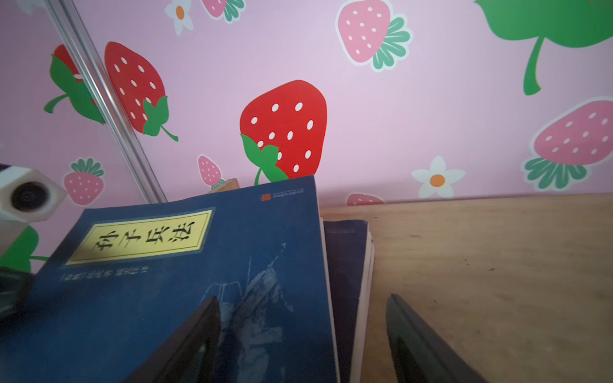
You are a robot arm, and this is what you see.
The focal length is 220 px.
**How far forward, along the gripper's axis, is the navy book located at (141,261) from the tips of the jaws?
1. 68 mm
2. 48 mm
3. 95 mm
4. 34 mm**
4

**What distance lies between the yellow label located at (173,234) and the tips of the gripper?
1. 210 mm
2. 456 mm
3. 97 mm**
3

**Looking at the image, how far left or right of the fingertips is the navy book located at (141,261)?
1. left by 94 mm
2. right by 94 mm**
1

